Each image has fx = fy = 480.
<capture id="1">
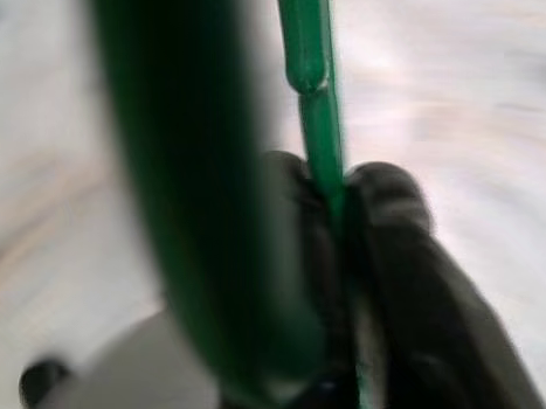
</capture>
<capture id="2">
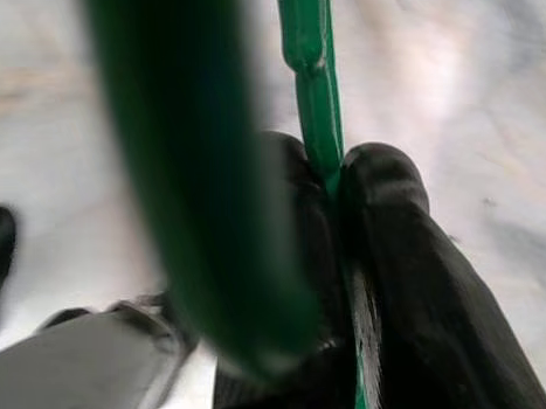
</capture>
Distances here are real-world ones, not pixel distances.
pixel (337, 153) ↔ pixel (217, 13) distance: 0.04m
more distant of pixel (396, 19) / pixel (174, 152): pixel (396, 19)
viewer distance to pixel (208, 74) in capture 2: 0.10m
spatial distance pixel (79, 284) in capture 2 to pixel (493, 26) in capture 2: 0.71m
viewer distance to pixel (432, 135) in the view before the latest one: 0.61m
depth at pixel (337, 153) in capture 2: 0.10m
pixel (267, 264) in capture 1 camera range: 0.10m
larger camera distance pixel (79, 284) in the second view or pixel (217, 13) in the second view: pixel (79, 284) in the second view
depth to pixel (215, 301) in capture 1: 0.10m
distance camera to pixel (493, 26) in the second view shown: 0.70m
